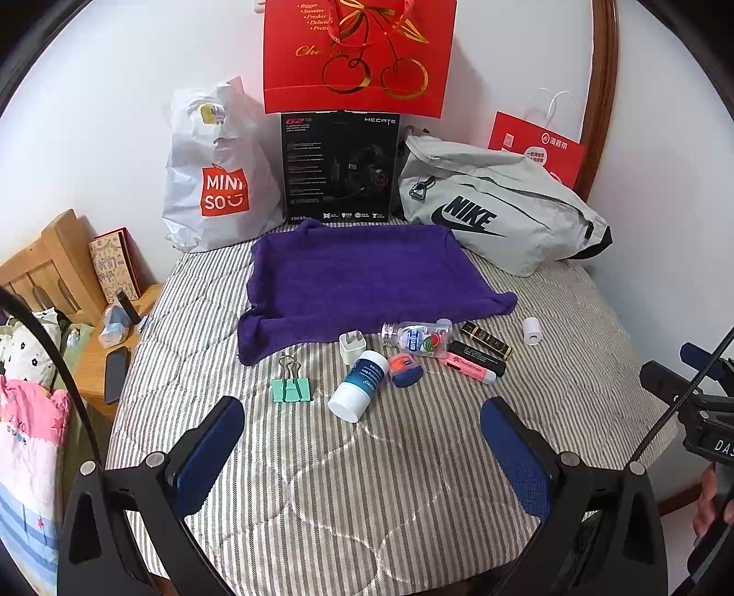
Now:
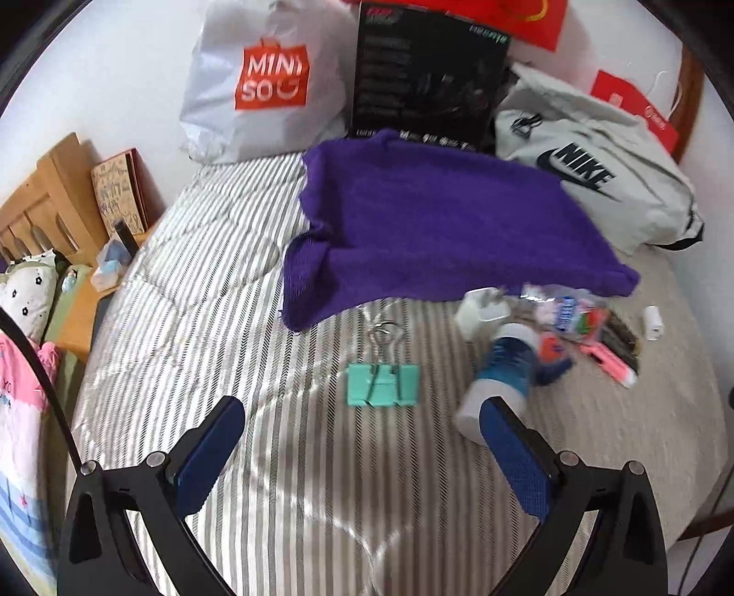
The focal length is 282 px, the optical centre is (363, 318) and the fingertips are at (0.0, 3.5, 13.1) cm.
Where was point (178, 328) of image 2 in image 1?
[182, 368]
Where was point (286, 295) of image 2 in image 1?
[239, 347]
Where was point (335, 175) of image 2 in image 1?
[272, 264]
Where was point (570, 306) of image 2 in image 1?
[415, 334]
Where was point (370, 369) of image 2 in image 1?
[282, 381]
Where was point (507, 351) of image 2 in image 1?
[358, 366]
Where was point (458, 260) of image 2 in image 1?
[351, 314]
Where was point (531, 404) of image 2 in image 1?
[388, 399]
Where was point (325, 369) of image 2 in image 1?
[263, 385]
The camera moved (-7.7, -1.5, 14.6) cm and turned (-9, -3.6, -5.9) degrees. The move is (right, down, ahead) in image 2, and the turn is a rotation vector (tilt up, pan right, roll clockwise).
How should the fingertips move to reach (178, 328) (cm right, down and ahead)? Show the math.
Match in image 1: (182, 368)
Lens distortion: too large to triangulate
Depth by eye ≈ 18.5 cm
Right of the camera ≈ -14.4 cm
Down from the camera ≈ 0.8 cm
Offset = (right, down, depth) - fingertips = (-14.4, 0.8, 18.5) - (0.0, 3.5, 13.1) = (-14.4, -2.7, 5.4) cm
Between the fingers? no
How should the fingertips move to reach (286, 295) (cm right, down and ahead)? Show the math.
Match in image 1: (239, 347)
Lens distortion: too large to triangulate
Depth by eye ≈ 16.5 cm
Right of the camera = (x - centre x) · depth / focal length = (286 - 363) · 16.5 / 282 = -4.5 cm
Down from the camera = (y - centre y) · depth / focal length = (295 - 318) · 16.5 / 282 = -1.3 cm
Offset = (right, down, depth) - fingertips = (-4.5, -1.3, 16.5) - (0.0, 3.5, 13.1) = (-4.5, -4.8, 3.4) cm
Between the fingers? no
